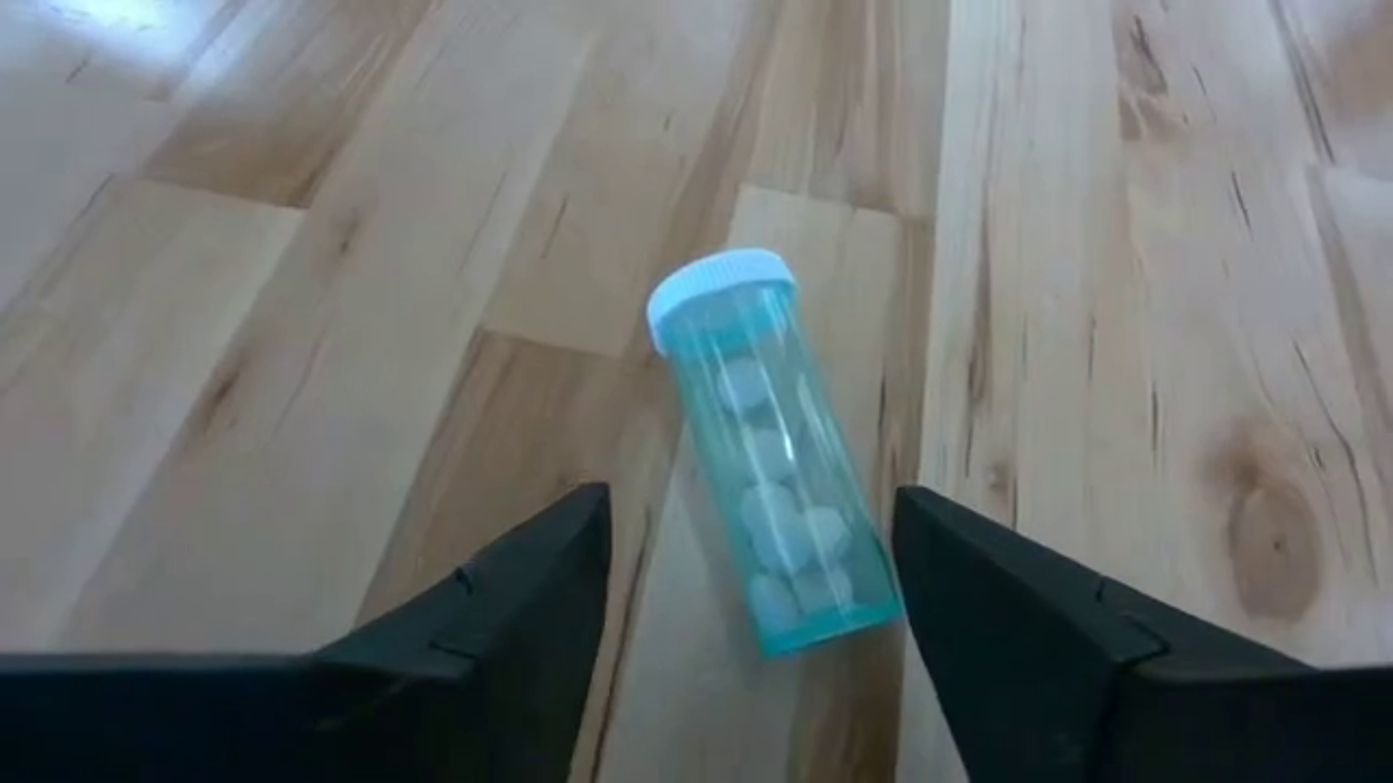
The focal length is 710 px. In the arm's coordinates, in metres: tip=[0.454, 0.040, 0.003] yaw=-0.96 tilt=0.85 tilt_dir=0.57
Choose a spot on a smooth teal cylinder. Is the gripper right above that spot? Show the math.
Smooth teal cylinder: pixel (815, 568)
Where the gripper would land: (764, 526)
Gap right in the picture ≈ 0.008 m
Gap up in the picture ≈ -0.007 m
Picture right, in the arm's axes = (cos(yaw), sin(yaw)) = (cos(-0.96), sin(-0.96)) = (0.574, -0.819)
Picture up, in the arm's axes = (-sin(yaw), cos(yaw)) = (0.819, 0.574)
Move = gap right · picture right + gap up · picture up = 0.008 · (0.574, -0.819) + (-0.007) · (0.819, 0.574) = (-0.001, -0.011) m
Goal = tip + move = (0.454, 0.040) + (-0.001, -0.011) = (0.453, 0.029) m
Length of the move = √((-0.001)² + (-0.011)²) = 0.011 m
Lined up (within 0.02 m)? 0.011 < 0.02, so yes
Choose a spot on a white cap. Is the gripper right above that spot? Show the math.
White cap: pixel (736, 268)
Where the gripper would land: (764, 526)
Gap right in the picture ≈ -0.005 m
Gap up in the picture ≈ 0.039 m
Picture right, in the arm's axes = (cos(yaw), sin(yaw)) = (cos(-0.96), sin(-0.96)) = (0.574, -0.819)
Picture up, in the arm's axes = (-sin(yaw), cos(yaw)) = (0.819, 0.574)
Move = gap right · picture right + gap up · picture up = -0.005 · (0.574, -0.819) + 0.039 · (0.819, 0.574) = (0.029, 0.026) m
Goal = tip + move = (0.454, 0.040) + (0.029, 0.026) = (0.483, 0.066) m
Length of the move = √(0.029² + 0.026²) = 0.039 m
Lined up (within 0.02 m)? 0.039 ≥ 0.02, so no
